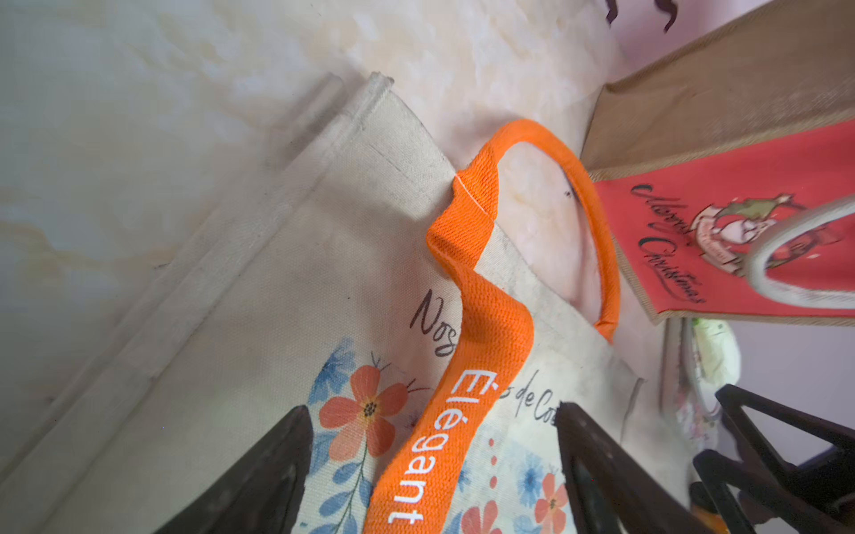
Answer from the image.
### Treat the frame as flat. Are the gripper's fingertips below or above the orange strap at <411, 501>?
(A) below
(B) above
(B)

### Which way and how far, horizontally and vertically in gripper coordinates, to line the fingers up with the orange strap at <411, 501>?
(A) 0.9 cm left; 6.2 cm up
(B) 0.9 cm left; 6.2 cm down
(B)

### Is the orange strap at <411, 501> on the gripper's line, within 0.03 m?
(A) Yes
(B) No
(B)

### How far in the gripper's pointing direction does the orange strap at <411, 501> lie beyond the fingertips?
1.0 cm

